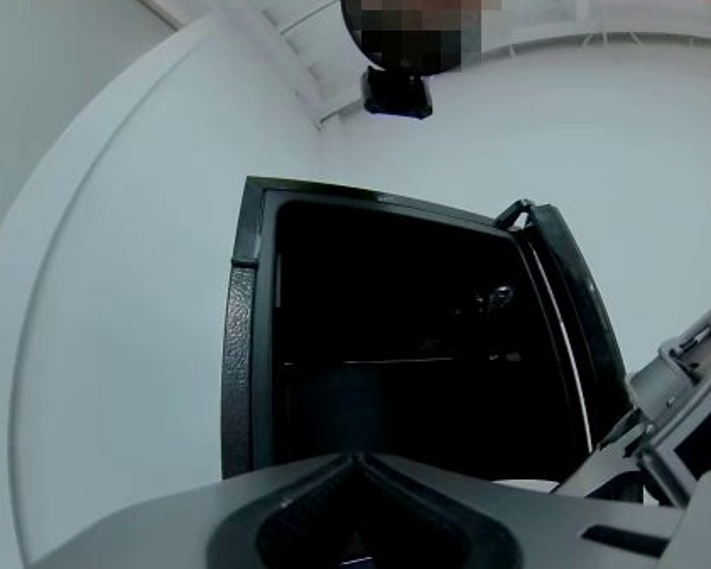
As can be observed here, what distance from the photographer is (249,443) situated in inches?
5.70

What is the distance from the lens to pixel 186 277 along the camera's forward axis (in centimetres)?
51.9

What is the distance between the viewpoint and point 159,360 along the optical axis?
0.41 metres

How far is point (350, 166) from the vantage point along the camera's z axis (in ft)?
5.12

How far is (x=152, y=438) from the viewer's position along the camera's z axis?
33.5 cm

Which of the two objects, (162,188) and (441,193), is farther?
(441,193)

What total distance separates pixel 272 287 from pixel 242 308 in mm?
31

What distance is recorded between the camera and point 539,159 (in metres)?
1.01

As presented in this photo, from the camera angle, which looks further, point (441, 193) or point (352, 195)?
point (441, 193)

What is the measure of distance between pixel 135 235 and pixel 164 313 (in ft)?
0.57

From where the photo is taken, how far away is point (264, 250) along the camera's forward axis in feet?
0.75

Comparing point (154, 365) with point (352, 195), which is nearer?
point (352, 195)

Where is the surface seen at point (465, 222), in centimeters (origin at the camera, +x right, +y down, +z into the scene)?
(15.1, -9.0, 34.2)

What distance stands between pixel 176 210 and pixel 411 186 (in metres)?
1.07

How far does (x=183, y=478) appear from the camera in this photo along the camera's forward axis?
0.34 m

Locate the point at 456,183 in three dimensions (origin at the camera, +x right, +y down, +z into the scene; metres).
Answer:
(0.480, -0.499, 1.175)

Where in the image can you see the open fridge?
(389, 358)

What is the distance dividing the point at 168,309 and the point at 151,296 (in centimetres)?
4.5
